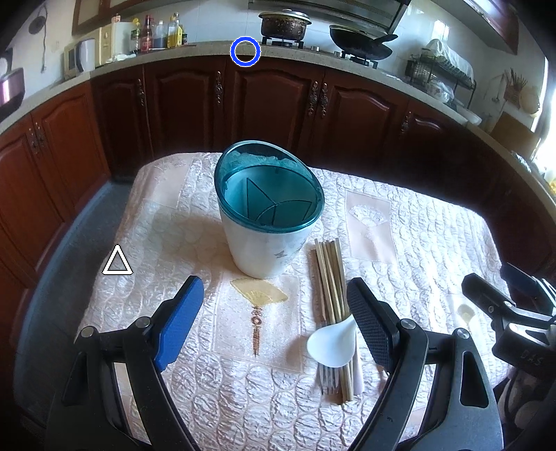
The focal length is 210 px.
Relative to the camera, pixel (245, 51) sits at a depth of 602 mm.
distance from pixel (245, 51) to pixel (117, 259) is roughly 803 mm
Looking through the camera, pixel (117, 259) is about 248 mm away.
